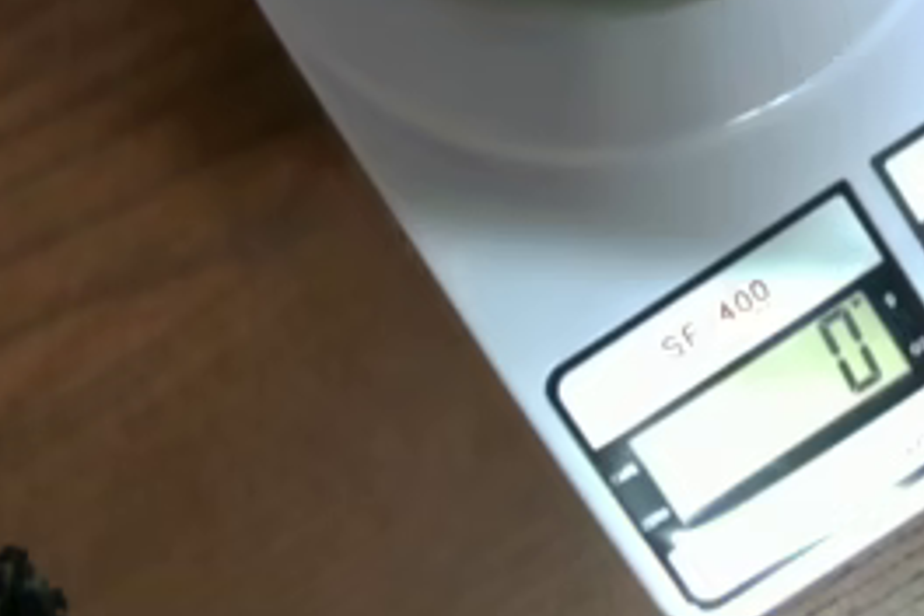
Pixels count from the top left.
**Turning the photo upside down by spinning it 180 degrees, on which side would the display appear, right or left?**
left

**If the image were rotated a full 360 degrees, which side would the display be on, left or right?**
right

